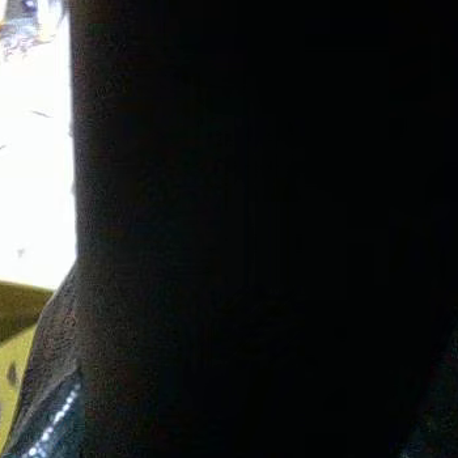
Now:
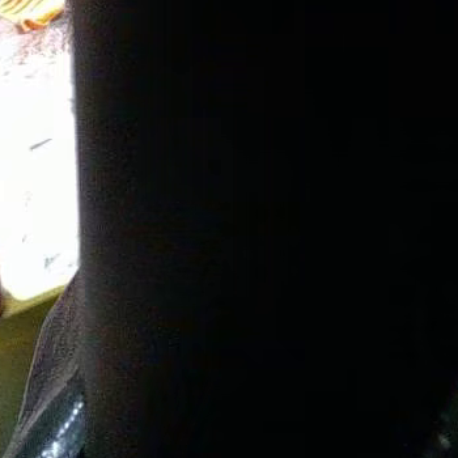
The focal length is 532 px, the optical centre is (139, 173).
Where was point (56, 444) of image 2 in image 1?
on the gripper
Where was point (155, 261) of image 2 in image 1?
on the gripper
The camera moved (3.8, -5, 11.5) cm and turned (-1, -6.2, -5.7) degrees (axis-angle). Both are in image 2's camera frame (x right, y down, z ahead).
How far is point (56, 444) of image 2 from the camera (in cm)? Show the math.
In image 1: it moves with the camera, so can't triangulate
Estimated depth ≈ 6.5 cm
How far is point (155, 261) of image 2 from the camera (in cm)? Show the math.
In image 1: it moves with the camera, so can't triangulate
Estimated depth ≈ 6.1 cm
